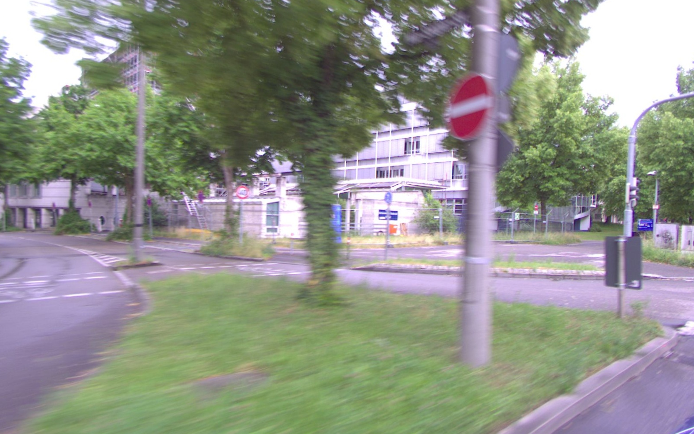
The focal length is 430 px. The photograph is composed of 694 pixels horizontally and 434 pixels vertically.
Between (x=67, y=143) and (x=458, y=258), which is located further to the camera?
(x=67, y=143)

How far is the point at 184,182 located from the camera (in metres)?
31.5

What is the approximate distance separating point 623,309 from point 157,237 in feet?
92.4

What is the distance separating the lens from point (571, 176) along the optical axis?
115 ft

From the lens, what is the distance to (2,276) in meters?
11.3

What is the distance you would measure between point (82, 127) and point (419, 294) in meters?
25.4

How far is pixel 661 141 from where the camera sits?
879 inches

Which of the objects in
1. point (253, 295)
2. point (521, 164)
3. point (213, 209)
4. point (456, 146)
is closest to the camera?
point (253, 295)

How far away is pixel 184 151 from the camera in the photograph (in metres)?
20.5

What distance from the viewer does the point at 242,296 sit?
22.8 feet

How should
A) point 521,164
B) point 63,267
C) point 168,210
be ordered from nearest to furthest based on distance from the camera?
point 63,267, point 521,164, point 168,210

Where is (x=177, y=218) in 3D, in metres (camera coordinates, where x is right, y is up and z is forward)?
(-16.32, -0.18, 40.65)

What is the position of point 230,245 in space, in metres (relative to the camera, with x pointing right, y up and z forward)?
(-5.24, -1.22, 19.00)

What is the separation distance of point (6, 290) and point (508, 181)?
105 ft

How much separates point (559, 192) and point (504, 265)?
20604mm

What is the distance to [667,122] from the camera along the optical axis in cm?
2145

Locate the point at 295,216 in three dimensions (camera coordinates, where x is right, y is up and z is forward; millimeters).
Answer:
(-4134, 60, 33966)

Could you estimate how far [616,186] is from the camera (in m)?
43.7

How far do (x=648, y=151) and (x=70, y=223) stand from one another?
4459 cm

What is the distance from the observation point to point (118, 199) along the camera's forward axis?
4298 centimetres

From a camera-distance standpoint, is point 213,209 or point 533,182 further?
point 213,209

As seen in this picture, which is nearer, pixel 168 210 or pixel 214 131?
pixel 214 131

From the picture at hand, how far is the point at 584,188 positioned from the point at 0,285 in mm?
39071
